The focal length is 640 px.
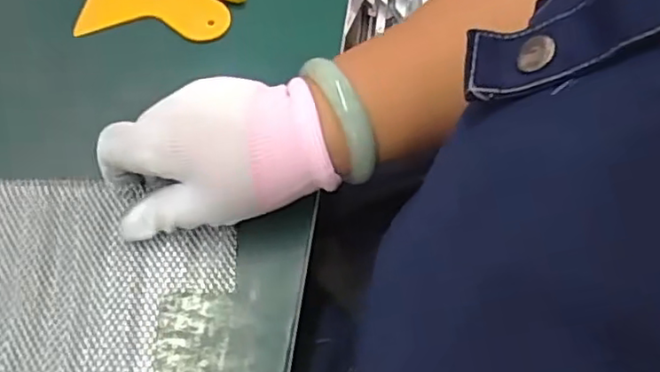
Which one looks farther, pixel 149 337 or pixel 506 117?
pixel 149 337

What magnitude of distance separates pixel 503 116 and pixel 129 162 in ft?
0.610

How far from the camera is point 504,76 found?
237 millimetres

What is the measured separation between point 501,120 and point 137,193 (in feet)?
0.677

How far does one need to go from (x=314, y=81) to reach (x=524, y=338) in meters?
0.197

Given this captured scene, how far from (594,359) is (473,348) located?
0.122ft

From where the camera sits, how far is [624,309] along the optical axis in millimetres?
170

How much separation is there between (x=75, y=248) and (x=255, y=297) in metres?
0.106

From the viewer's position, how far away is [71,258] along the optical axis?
346mm

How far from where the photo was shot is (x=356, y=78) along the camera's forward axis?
34.5 cm

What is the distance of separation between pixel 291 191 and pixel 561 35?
0.516 ft

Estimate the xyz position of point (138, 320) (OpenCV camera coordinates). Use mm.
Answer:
(-104, 72, 337)

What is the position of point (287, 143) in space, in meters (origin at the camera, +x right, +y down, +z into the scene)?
(-0.023, -0.022, 0.330)

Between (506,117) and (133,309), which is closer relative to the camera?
(506,117)

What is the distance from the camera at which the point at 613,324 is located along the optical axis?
0.562 ft

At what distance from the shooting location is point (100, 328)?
0.333 metres

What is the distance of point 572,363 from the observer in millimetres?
175

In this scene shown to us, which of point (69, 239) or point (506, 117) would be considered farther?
point (69, 239)

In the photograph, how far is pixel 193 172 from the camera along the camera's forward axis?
0.319 meters

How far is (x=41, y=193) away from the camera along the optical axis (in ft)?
1.167

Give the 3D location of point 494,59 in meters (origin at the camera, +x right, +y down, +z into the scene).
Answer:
(0.060, -0.047, 0.242)
